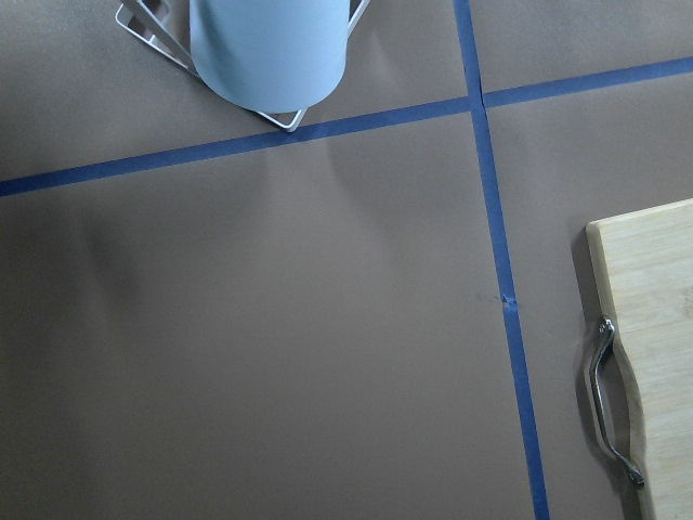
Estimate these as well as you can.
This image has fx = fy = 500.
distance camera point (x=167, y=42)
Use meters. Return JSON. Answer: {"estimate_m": 0.264}
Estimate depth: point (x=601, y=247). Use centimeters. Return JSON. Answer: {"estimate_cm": 31.7}
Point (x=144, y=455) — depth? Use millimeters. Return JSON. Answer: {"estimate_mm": 338}
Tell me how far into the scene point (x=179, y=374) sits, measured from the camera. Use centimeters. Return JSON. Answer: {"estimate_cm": 33.6}
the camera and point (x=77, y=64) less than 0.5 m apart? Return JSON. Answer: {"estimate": true}
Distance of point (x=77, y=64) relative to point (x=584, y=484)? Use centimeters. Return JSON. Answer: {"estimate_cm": 43.6}
